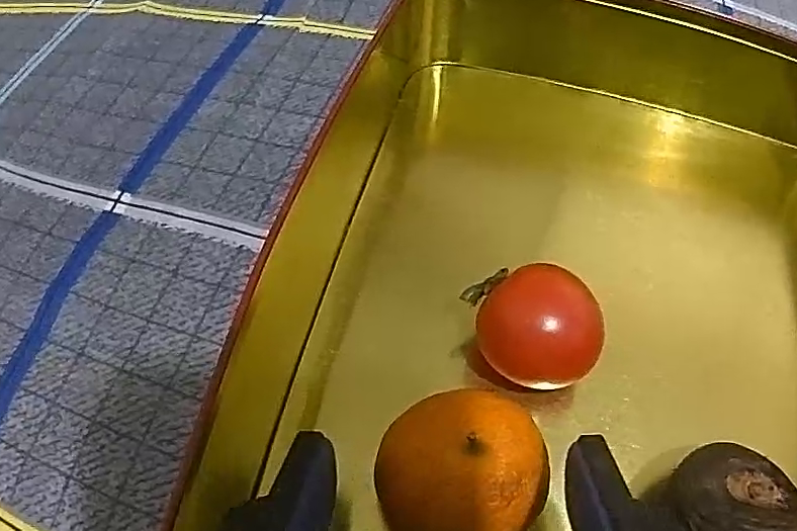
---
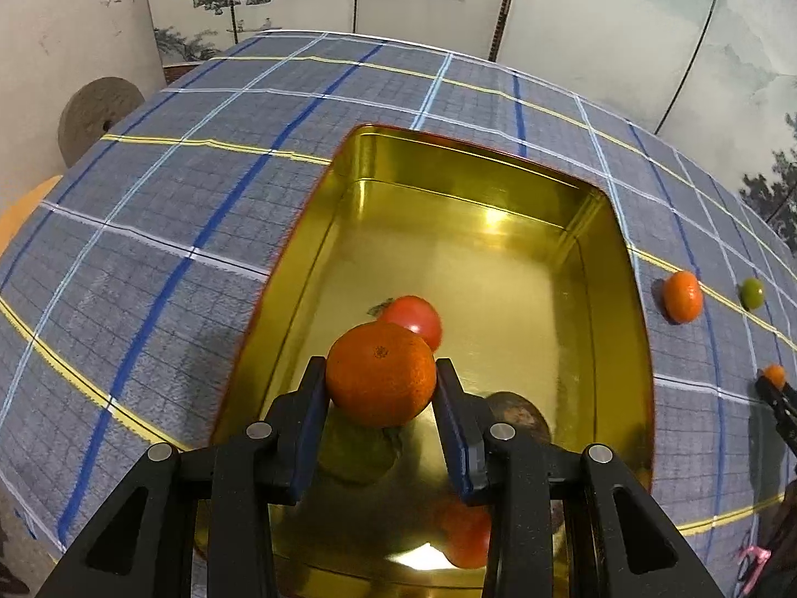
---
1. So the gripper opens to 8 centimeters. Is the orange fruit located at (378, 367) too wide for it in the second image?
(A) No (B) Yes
A
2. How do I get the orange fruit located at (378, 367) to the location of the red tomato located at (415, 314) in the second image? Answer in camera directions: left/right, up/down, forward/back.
1.7 centimeters right / 1.2 centimeters up / 4.6 centimeters forward
